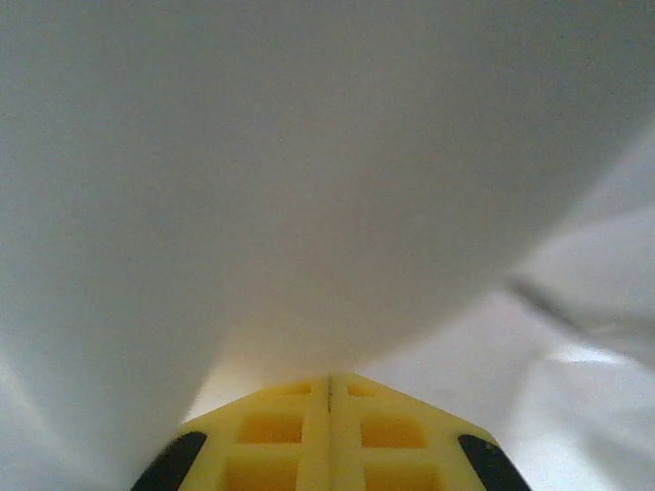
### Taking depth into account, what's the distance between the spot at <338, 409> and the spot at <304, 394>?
0.4 inches

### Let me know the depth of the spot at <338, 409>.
2.8 inches

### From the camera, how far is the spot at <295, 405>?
2.9 inches

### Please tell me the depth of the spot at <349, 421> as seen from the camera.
2.7 inches

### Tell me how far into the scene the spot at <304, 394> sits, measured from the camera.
3.1 inches

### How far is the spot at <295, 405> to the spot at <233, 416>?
0.4 inches

